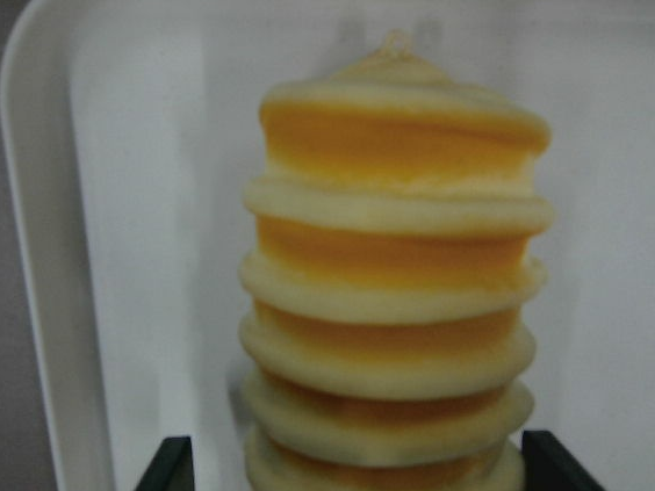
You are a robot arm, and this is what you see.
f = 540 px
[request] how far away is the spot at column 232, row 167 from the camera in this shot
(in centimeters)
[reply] 13.4 centimeters
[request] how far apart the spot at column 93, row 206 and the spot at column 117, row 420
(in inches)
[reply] 2.6 inches
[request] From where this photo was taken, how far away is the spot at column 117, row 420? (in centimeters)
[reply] 15.7 centimeters
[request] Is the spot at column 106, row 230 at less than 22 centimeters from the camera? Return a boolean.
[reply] true
